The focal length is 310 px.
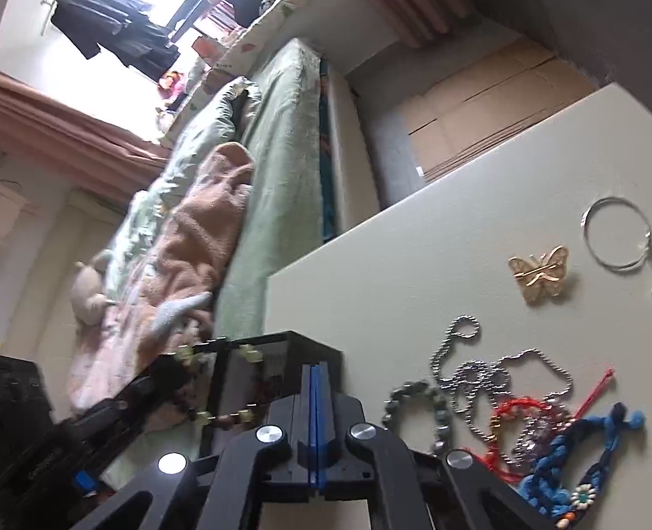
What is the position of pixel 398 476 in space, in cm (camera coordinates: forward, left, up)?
(5.9, -1.8, -4.8)

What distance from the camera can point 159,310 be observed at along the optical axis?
41.9cm

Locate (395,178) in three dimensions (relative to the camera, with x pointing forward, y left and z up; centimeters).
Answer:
(100.9, -23.3, 29.2)

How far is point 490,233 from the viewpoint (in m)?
0.204

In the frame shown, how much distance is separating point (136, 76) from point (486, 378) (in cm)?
294.5

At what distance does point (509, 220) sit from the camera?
0.196m

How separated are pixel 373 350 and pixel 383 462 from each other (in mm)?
171

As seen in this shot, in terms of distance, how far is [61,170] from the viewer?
160.8cm

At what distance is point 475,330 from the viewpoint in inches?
7.17

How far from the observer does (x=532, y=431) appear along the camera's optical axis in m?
0.126

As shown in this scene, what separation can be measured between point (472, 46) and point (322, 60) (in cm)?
68.6

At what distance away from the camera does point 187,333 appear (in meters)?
0.399

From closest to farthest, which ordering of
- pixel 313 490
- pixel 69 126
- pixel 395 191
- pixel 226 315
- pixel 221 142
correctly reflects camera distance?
1. pixel 313 490
2. pixel 226 315
3. pixel 221 142
4. pixel 395 191
5. pixel 69 126

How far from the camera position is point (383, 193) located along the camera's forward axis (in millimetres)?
1017

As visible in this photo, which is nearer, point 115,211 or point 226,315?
point 226,315

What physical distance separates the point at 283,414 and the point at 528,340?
0.150 metres

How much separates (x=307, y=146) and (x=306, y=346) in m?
0.554

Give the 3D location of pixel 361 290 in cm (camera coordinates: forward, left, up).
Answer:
(27.0, -3.0, -2.2)

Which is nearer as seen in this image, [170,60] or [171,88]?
[170,60]

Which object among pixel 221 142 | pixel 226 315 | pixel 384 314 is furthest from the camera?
pixel 221 142

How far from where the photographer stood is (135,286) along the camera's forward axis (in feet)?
2.034

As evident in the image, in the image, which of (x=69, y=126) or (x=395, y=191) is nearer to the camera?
(x=395, y=191)

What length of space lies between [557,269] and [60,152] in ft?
8.214
